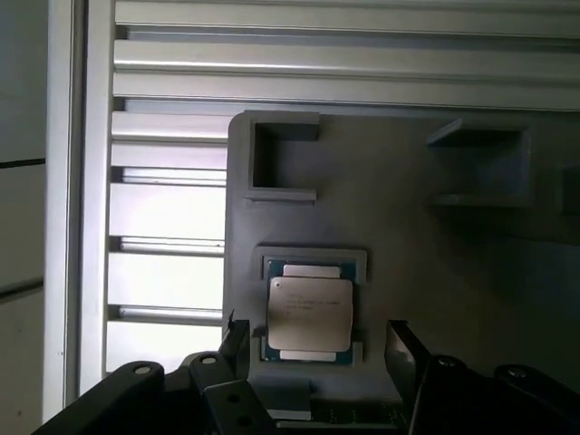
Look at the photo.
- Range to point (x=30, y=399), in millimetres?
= 1082
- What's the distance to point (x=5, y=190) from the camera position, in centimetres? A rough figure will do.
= 106
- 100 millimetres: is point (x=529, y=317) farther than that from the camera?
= Yes
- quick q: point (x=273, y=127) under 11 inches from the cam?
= Yes
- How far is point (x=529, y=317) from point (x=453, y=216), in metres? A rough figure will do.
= 0.07
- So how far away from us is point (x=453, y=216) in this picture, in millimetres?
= 192
